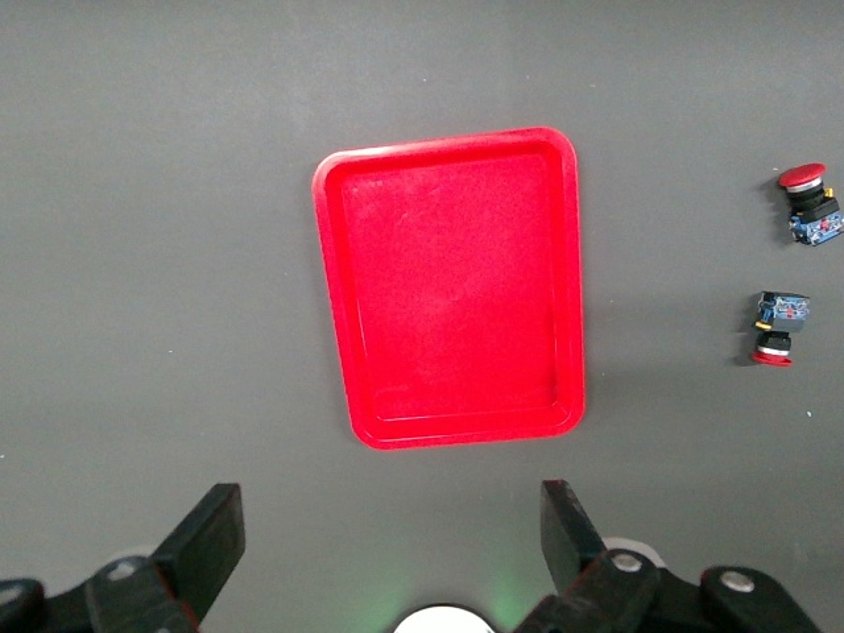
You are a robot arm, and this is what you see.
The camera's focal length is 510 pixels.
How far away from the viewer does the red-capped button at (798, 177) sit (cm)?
50.0
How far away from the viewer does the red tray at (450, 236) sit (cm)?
55.1
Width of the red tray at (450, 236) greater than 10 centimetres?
Yes.
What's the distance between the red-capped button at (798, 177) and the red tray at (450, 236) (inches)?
13.8
